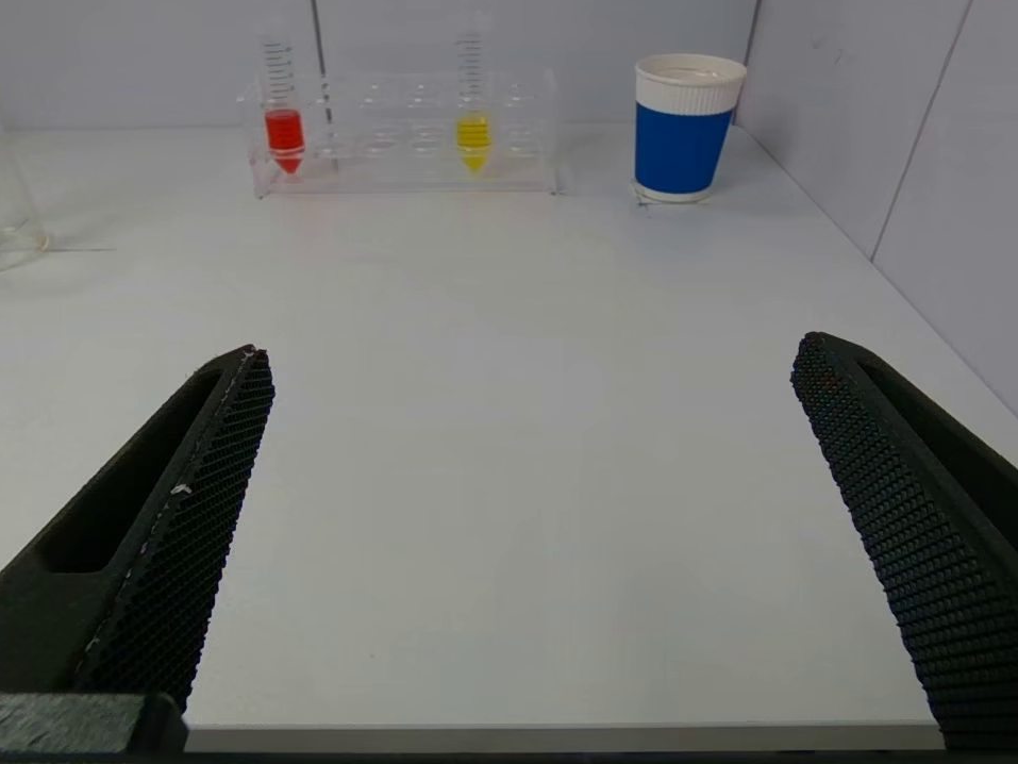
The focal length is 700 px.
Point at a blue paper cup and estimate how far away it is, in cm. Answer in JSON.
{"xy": [689, 84], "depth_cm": 45.8}
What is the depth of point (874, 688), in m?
0.219
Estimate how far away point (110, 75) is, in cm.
65.1
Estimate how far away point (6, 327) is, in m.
0.393
